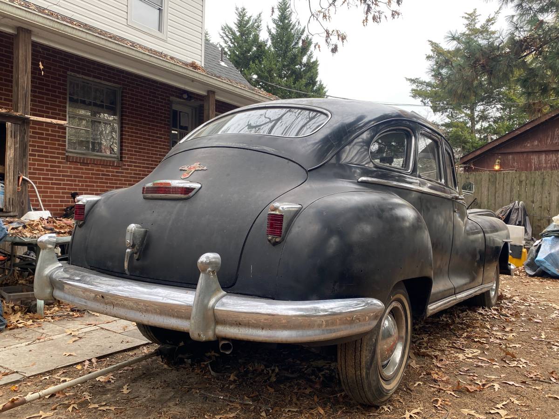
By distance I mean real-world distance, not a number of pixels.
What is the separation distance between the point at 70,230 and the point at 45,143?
11.9ft

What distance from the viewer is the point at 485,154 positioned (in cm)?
1692

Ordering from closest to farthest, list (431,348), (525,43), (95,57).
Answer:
1. (431,348)
2. (95,57)
3. (525,43)

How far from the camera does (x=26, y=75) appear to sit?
6.60 metres

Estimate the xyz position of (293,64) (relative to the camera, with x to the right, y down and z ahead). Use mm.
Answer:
(1143, -12103, 38281)

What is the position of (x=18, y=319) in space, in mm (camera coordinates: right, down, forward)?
(-2530, 1063, 4461)

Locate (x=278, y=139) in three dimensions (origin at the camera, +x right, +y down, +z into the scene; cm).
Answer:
(-1, -47, 311)

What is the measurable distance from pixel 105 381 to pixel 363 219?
215 centimetres

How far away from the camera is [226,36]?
40156mm

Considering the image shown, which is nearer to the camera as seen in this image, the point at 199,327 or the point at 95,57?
the point at 199,327

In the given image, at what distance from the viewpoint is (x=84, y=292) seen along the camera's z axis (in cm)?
258

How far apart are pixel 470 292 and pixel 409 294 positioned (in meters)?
1.31

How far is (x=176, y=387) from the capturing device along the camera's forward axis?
311 cm

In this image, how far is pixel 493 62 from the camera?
12.0m

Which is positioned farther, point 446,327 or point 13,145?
point 13,145

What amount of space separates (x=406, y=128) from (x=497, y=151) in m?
14.7

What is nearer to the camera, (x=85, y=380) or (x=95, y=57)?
(x=85, y=380)

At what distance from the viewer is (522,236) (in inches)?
361

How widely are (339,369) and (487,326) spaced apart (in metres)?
2.91

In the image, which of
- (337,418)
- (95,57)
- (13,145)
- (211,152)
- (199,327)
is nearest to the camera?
(199,327)

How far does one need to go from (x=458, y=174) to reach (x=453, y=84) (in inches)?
102

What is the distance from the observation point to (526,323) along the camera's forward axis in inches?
201
